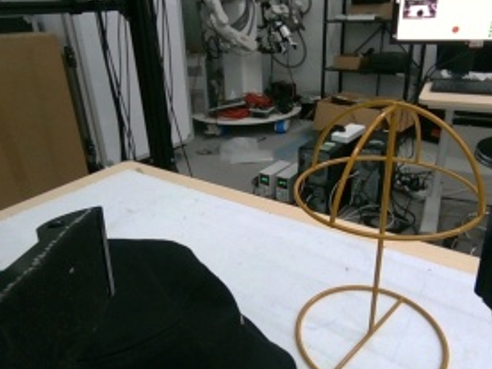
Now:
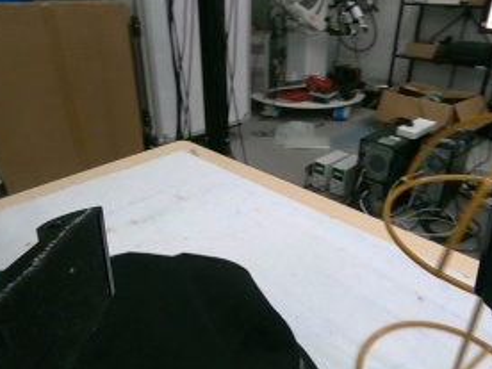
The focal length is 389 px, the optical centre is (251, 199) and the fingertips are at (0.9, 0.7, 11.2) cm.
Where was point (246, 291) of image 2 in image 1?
[190, 263]
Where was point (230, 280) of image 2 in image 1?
[176, 255]
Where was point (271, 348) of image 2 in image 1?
[214, 305]
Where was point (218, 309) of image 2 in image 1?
[167, 277]
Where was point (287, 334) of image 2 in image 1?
[227, 293]
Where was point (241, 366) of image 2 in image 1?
[189, 318]
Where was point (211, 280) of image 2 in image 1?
[159, 255]
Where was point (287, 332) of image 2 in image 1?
[227, 292]
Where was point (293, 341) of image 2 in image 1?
[232, 299]
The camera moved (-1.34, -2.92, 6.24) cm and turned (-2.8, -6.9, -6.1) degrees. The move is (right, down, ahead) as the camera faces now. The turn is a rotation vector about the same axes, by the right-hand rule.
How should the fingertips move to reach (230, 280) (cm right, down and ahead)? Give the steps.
In image 1: (176, 255)
Lens distortion: small
Without the rotation = (176, 255) rotated by (2.8, 6.9, 6.1) degrees = (220, 229)
Disparity in y = 229 - 280 = -51 px
Pixels from centre = 229 - 199 = 30 px
Depth = (focal length * move down - pixels from centre * move ahead) / disparity = (389 * (-2.92) - 30 * 6.24) / (-51) = (-1135.88 - 187.2) / (-51) = -1323.08 / (-51) = 25.9 cm
Right of the camera = (x - centre x) * depth / focal length = (230 - 251) * 25.9 / 389 = -1.4 cm
Down from the camera = (y - centre y) * depth / focal length = (280 - 199) * 25.9 / 389 = 5.4 cm
Offset = (right, down, depth) - fingertips = (-1.4, 5.4, 25.9) - (0.9, 0.7, 11.2) = (-2.3, 4.7, 14.7) cm
Between the fingers? no
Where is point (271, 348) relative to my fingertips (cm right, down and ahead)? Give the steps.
In image 1: (214, 305)
Lens distortion: small
Without the rotation = (214, 305) rotated by (2.8, 6.9, 6.1) degrees = (251, 282)
Disparity in y = 282 - 348 = -66 px
Pixels from centre = 282 - 199 = 83 px
Depth = (focal length * move down - pixels from centre * move ahead) / disparity = (389 * (-2.92) - 83 * 6.24) / (-66) = (-1135.88 - 517.92) / (-66) = -1653.8 / (-66) = 25.1 cm
Right of the camera = (x - centre x) * depth / focal length = (271 - 251) * 25.1 / 389 = 1.3 cm
Down from the camera = (y - centre y) * depth / focal length = (348 - 199) * 25.1 / 389 = 9.6 cm
Offset = (right, down, depth) - fingertips = (1.3, 9.6, 25.1) - (0.9, 0.7, 11.2) = (0.4, 8.9, 13.9) cm
Between the fingers? no
